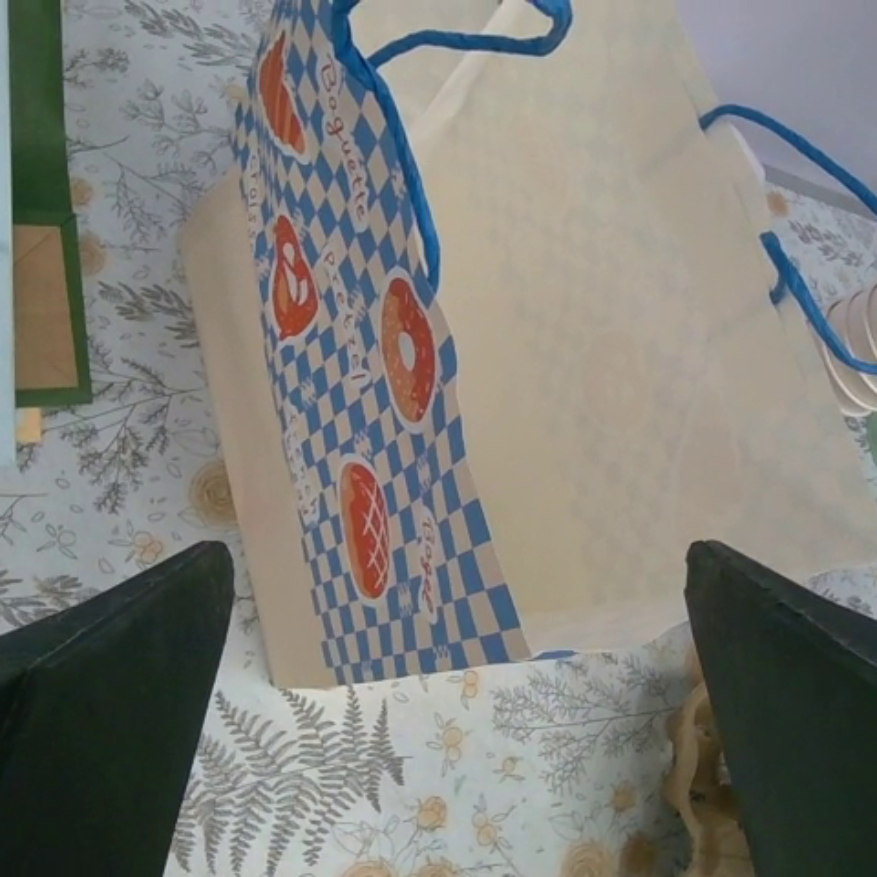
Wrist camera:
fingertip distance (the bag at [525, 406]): 312 mm
